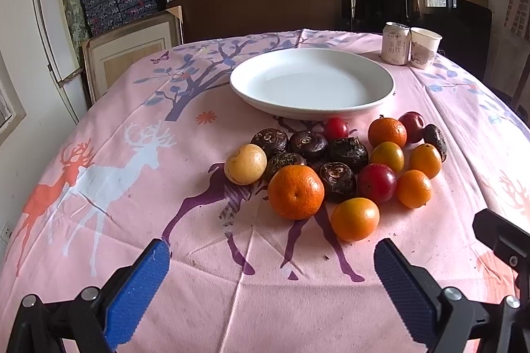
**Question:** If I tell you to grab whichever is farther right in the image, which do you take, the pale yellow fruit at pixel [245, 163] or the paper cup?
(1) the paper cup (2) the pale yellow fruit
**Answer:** 1

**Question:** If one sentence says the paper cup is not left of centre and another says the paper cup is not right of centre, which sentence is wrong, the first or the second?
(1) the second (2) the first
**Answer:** 1

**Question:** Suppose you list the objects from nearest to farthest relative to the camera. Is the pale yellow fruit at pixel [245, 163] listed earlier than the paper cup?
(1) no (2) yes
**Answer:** 2

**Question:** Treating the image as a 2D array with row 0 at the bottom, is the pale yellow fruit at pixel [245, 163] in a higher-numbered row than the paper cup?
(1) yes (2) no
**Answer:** 2

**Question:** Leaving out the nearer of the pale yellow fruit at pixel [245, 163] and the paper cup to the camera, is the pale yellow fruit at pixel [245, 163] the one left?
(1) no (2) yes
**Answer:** 1

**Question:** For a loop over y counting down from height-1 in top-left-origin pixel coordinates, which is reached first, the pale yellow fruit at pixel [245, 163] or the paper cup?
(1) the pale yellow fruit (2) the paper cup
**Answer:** 1

